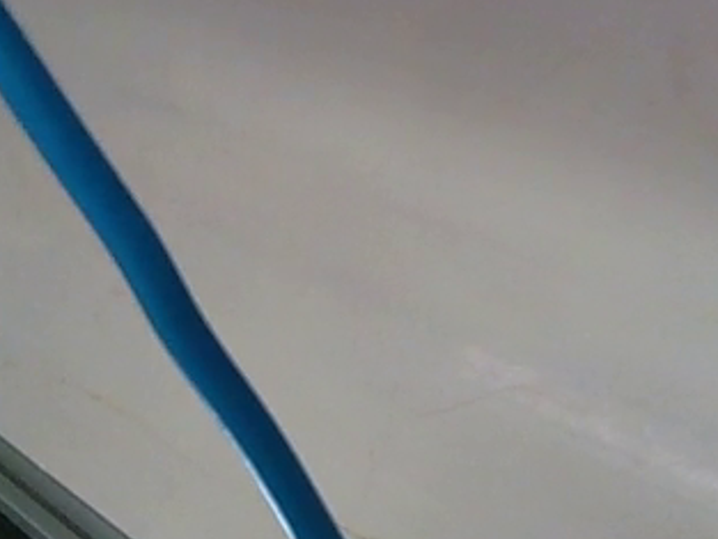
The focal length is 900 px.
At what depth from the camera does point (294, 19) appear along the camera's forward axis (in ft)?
0.904

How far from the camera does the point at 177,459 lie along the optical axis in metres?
0.351

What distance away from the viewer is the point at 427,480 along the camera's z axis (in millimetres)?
272

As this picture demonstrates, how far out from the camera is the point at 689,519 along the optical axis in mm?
219

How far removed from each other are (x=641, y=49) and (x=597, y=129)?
0.070 feet

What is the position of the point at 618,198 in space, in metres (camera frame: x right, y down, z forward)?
(0.064, -0.017, 0.218)

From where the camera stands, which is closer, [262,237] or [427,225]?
[427,225]

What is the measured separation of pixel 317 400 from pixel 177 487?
0.091 m

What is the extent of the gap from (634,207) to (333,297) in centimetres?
10.4

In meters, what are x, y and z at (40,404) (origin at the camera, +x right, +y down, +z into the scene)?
(-0.141, 0.060, 0.407)

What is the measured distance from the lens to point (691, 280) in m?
0.209

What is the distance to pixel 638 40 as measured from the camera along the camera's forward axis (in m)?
0.209

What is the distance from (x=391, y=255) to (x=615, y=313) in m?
0.072

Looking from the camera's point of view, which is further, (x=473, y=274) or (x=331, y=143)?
(x=331, y=143)

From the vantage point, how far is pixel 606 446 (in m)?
0.231

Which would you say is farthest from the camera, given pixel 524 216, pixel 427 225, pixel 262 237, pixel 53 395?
pixel 53 395

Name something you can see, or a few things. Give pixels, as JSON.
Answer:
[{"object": "cable", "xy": [152, 280]}]

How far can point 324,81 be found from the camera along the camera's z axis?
10.69 inches
